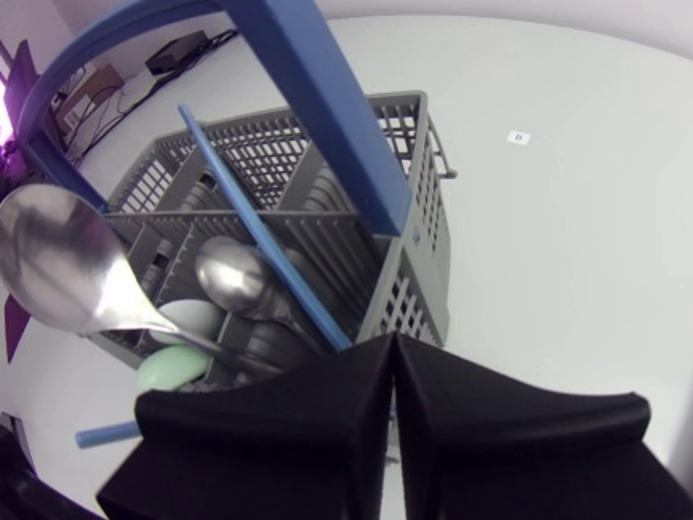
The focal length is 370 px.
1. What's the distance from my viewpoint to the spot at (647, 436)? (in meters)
Maybe 0.130 meters.
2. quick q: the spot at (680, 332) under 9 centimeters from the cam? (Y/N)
N
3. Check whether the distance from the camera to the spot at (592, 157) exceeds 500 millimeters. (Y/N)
N
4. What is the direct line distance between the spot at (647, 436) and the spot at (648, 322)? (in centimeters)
About 7.0 centimeters.
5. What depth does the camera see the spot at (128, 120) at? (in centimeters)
About 74.1 centimeters.
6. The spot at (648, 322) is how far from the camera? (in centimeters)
I'd say 16.0 centimeters.
